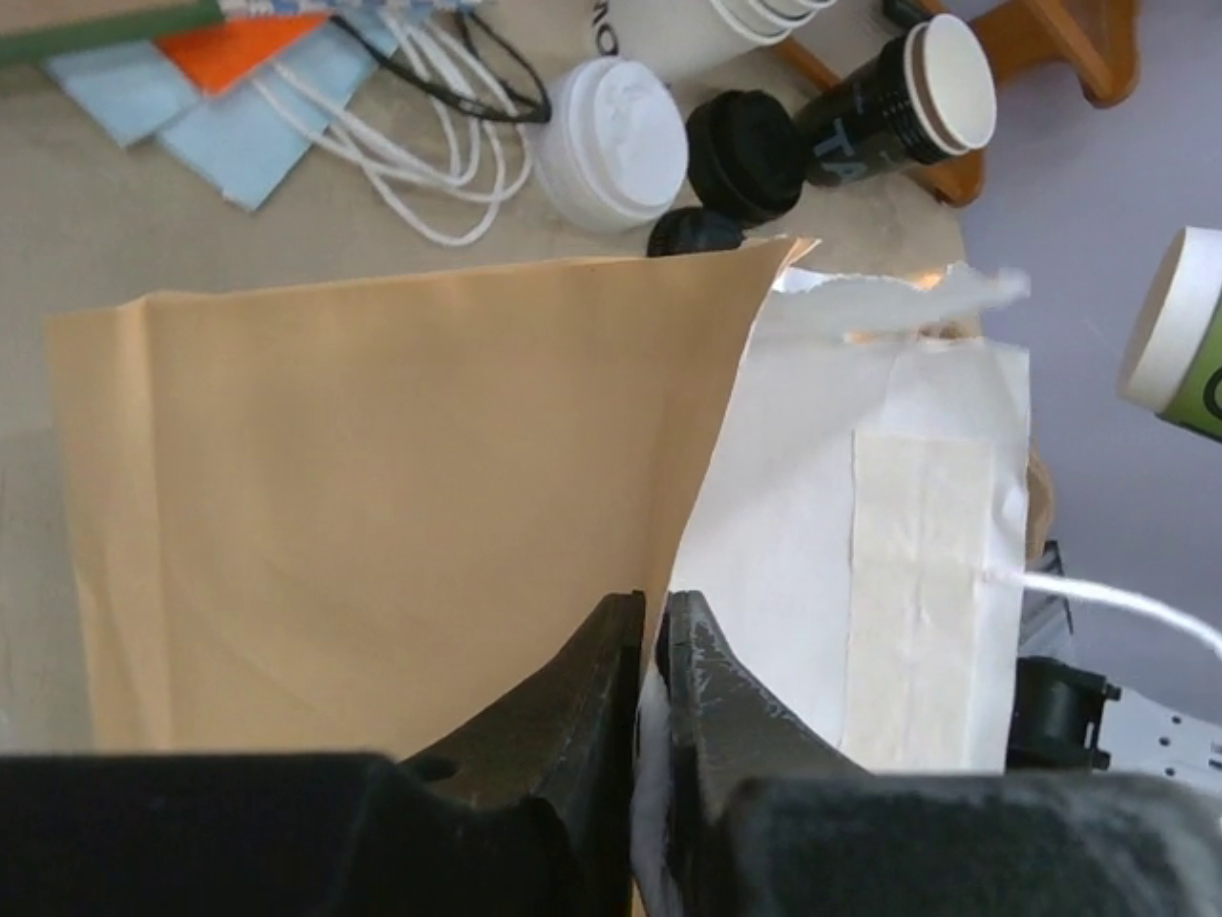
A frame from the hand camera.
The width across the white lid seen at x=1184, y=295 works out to 2.1 cm.
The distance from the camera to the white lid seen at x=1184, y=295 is 24.8 cm.
